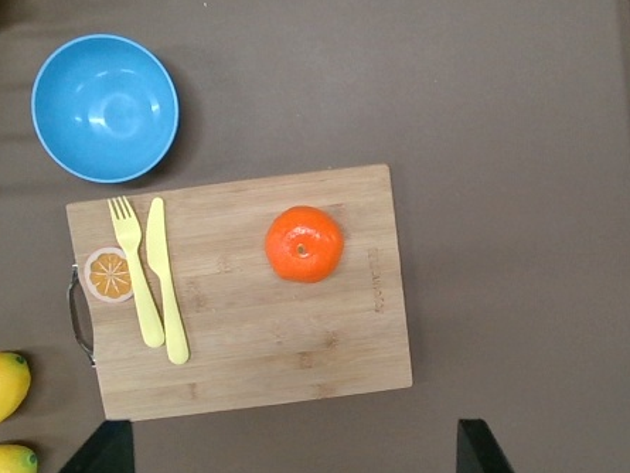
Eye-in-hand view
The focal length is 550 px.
does the tool need to go right to center on the cutting board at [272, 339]
Reply YES or NO.
Answer:
NO
How far does the hand have to reach forward to get level with the orange at [303, 242] in cm? Leave out the unit.
Answer:
34.2
How far past the fingertips, in the pointing direction, is the cutting board in cm? Leave out the unit.
Answer:
40.2
